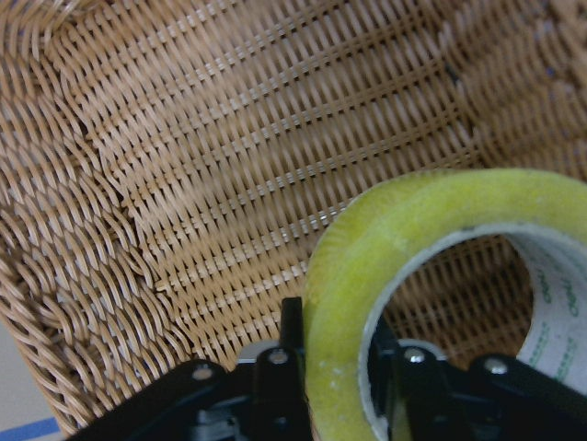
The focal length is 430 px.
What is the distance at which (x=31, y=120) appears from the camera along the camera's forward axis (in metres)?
0.207

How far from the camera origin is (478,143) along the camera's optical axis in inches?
8.08

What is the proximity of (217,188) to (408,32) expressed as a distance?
12.0cm

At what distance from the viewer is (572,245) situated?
123mm

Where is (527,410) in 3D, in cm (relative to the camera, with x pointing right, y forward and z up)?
(5.2, 9.4, -4.2)

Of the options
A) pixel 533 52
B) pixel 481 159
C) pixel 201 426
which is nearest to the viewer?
pixel 201 426

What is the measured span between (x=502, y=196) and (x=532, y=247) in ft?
0.214

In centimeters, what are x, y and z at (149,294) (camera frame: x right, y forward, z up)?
(-7.6, 22.9, -3.9)

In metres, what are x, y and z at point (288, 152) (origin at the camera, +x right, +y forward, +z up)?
(-0.003, 0.216, 0.034)

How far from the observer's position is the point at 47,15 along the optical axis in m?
0.207

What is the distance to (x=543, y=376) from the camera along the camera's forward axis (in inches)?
3.99

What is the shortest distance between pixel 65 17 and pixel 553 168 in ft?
0.770

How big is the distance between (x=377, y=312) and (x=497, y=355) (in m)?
0.032

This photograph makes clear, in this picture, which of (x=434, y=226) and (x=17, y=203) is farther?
(x=17, y=203)

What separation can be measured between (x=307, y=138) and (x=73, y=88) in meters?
0.122

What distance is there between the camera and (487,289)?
215 mm

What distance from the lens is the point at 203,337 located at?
0.235 m

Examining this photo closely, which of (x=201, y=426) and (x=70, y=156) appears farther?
(x=70, y=156)

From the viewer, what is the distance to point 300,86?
21.1cm

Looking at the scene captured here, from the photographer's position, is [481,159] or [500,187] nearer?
[500,187]

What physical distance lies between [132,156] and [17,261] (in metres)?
0.072

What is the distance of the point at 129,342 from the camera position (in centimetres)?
21.7

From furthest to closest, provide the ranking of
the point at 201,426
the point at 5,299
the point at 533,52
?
the point at 5,299 → the point at 533,52 → the point at 201,426
